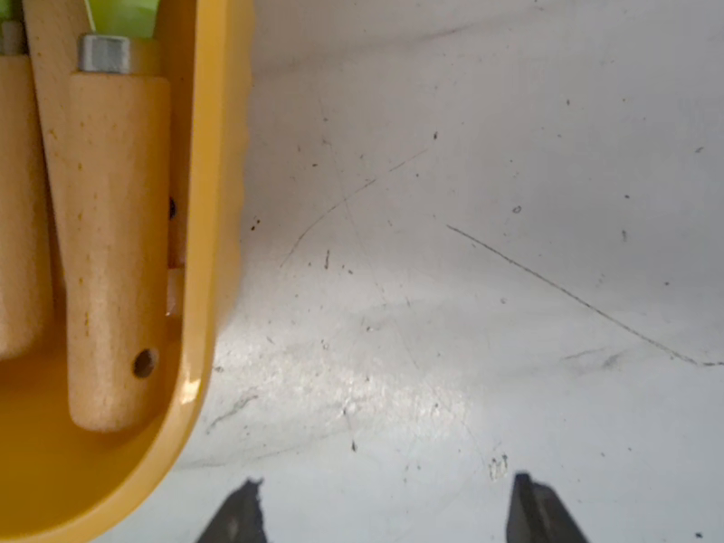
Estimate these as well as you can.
distance camera to the spot at (262,48): 0.17 m
lens-to-spot at (254,138) distance: 0.18 m
measured depth of the spot at (499,371): 0.19 m
